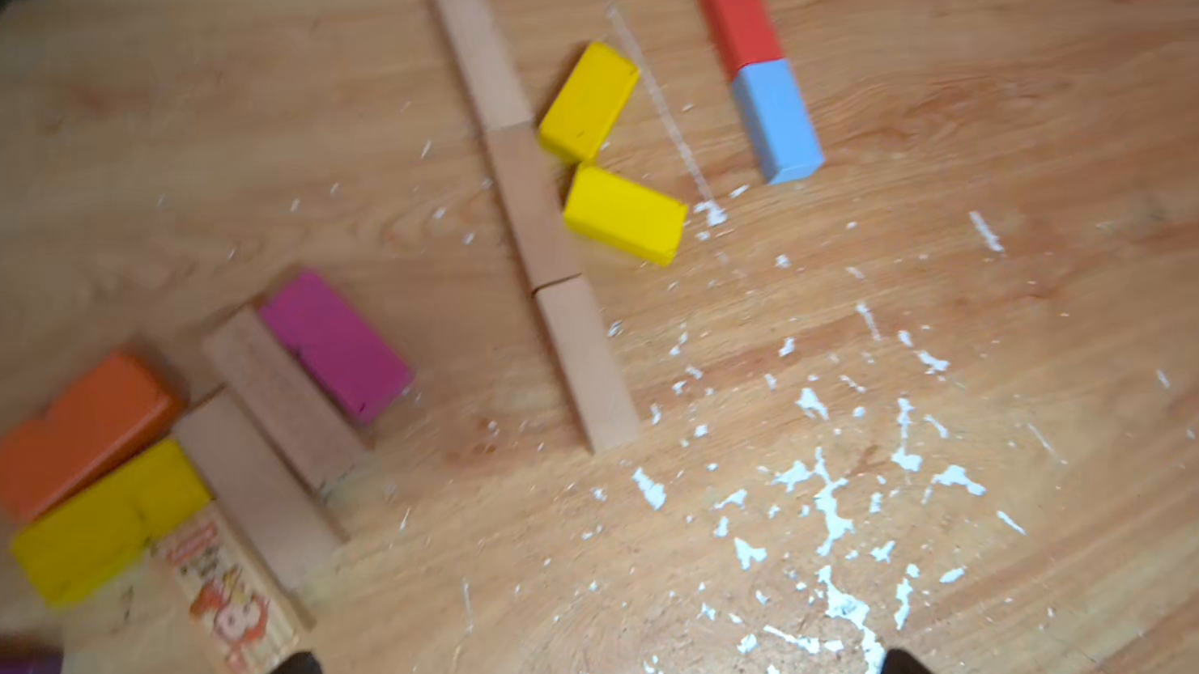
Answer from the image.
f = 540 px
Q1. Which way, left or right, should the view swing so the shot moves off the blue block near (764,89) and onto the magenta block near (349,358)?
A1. left

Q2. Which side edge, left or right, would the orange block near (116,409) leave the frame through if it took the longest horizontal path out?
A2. right

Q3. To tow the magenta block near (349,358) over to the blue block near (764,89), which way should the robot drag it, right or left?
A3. right

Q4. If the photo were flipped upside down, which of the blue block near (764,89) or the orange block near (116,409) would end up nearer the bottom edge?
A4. the blue block

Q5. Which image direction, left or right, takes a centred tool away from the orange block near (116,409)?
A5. right

